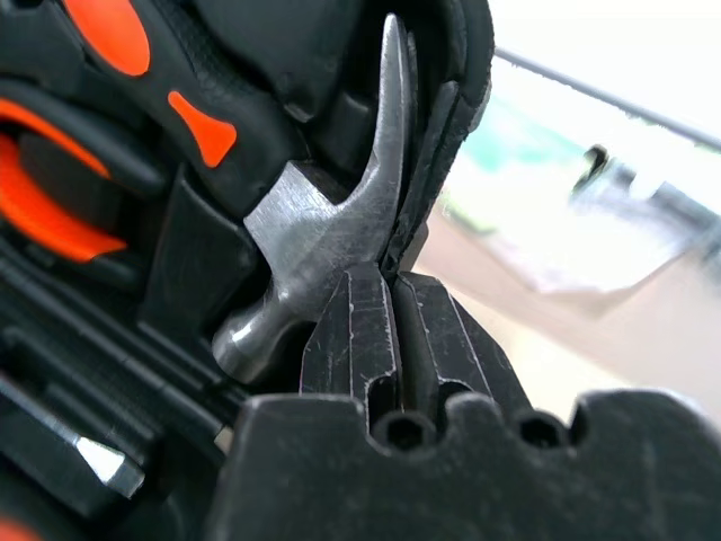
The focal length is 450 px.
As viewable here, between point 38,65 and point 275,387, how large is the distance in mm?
126

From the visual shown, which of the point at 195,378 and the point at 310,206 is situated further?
the point at 195,378

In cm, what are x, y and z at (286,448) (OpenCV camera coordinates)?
(-0.9, 2.3, 5.7)

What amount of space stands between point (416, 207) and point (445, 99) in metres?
0.024

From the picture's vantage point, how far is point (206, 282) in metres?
0.142

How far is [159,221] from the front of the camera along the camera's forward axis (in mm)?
149

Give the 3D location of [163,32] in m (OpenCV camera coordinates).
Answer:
(-0.050, -0.062, 0.116)

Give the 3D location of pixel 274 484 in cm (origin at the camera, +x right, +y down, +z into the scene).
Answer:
(-1.0, 2.5, 5.2)

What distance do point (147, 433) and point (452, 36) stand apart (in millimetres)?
134

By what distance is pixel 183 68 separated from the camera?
11.7 centimetres

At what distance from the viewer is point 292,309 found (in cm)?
12.8

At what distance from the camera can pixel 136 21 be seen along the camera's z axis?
0.384ft

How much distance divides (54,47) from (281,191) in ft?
0.282

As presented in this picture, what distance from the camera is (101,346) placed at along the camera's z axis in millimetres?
147

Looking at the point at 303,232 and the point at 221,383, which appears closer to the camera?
the point at 303,232

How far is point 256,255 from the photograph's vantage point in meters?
0.130

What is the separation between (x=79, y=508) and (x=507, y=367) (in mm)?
124

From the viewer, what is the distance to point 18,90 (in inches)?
5.54

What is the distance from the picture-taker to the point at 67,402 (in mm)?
137

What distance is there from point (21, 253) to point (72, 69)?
2.89 inches
